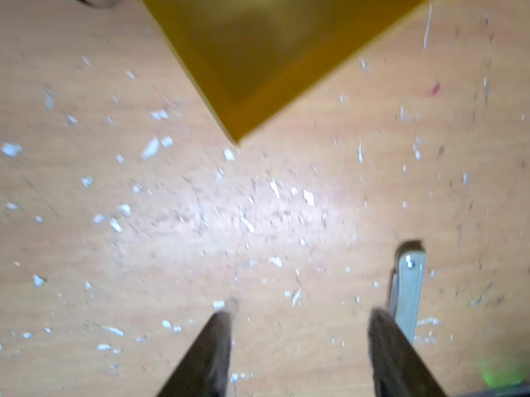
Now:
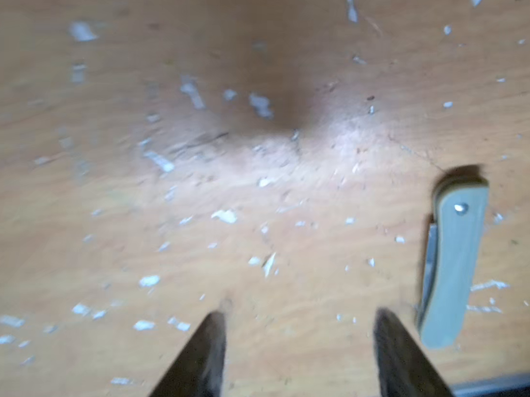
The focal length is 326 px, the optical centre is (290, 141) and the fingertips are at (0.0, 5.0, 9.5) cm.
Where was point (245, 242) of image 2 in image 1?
[284, 280]
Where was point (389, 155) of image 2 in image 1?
[372, 230]
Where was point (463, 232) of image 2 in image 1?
[412, 280]
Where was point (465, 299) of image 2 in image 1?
[414, 331]
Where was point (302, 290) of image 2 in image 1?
[313, 317]
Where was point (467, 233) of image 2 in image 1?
[414, 281]
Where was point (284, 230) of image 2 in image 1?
[309, 273]
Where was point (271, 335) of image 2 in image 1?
[287, 354]
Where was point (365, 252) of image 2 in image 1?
[354, 292]
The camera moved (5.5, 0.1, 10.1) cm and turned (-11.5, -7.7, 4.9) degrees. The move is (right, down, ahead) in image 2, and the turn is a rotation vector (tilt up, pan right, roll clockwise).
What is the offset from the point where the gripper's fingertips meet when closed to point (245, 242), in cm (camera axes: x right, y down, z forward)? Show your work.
Match in image 1: (284, 280)
Lens distortion: small
Corrected for the turn = (284, 280) rotated by (11.5, 7.7, -4.9) degrees = (336, 207)
Parallax in x = 336 - 245 = 91 px
Pixels from centre = 336 - 290 = 46 px
Depth = (focal length · move right - pixels from centre · move ahead) / parallax = (326 · 5.5 - 46 · 10.1) / 91 = (1793 - 464.6) / 91 = 1328.4 / 91 = 14.6 cm
Right of the camera ≈ -2.0 cm
Down from the camera ≈ 4.2 cm
Offset = (right, down, depth) - fingertips = (-2.0, 4.2, 14.6) - (0.0, 5.0, 9.5) = (-2.0, -0.8, 5.1) cm
Between the fingers? no
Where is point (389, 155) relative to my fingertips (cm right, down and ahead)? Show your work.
Match in image 1: (372, 230)
Lens distortion: small
Corrected for the turn = (372, 230) rotated by (11.5, 7.7, -4.9) degrees = (422, 156)
Parallax in x = 422 - 389 = 33 px
Pixels from centre = 422 - 290 = 132 px
Depth = (focal length · move right - pixels from centre · move ahead) / parallax = (326 · 5.5 - 132 · 10.1) / 33 = (1793 - 1333.2) / 33 = 459.8 / 33 = 13.9 cm
Right of the camera = (x - centre x) · depth / focal length = (389 - 290) · 13.9 / 326 = 4.2 cm
Down from the camera = (y - centre y) · depth / focal length = (155 - 141) · 13.9 / 326 = 0.6 cm
Offset = (right, down, depth) - fingertips = (4.2, 0.6, 13.9) - (0.0, 5.0, 9.5) = (4.2, -4.4, 4.4) cm
Between the fingers? no
